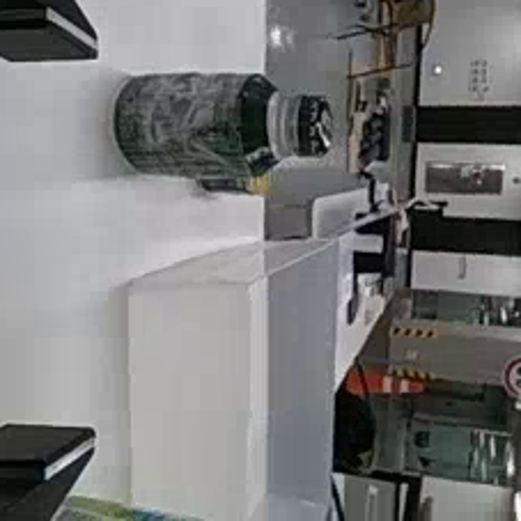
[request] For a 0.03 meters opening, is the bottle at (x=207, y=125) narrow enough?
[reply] No.
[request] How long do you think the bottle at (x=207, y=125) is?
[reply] I'd say 0.135 meters.
